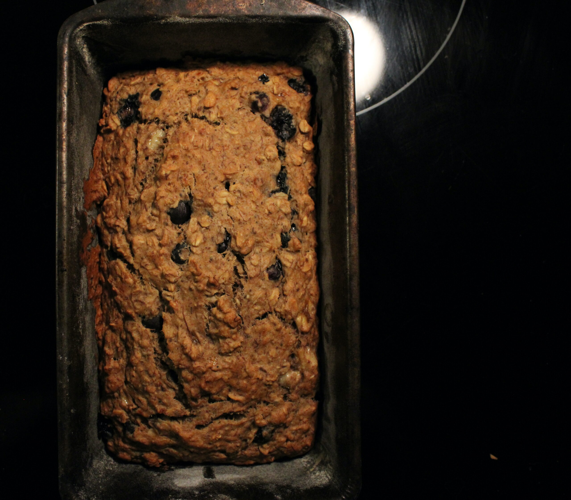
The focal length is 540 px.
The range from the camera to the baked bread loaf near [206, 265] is 266 millimeters.
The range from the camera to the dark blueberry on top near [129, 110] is 278 millimeters.
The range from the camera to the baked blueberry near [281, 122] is 279 millimeters.
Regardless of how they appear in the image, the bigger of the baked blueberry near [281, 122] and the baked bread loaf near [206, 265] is the baked bread loaf.
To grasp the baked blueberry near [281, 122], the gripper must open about 12 millimeters.
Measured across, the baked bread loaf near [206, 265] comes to 116 millimeters.
